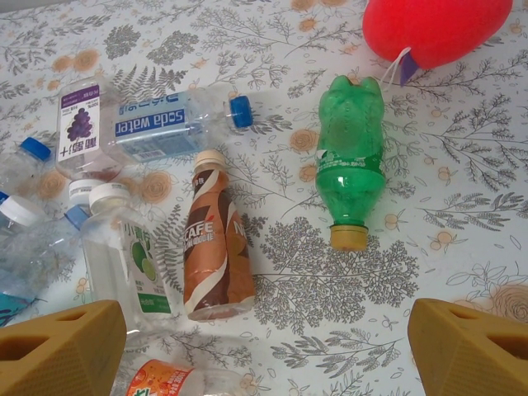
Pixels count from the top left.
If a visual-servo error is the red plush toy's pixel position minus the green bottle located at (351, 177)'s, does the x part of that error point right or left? Right.
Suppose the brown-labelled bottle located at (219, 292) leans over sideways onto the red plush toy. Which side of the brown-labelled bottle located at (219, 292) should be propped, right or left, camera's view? Right.
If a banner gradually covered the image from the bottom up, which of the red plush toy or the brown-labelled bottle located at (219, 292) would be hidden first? The brown-labelled bottle.
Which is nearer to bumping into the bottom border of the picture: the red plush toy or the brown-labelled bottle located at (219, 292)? The brown-labelled bottle.
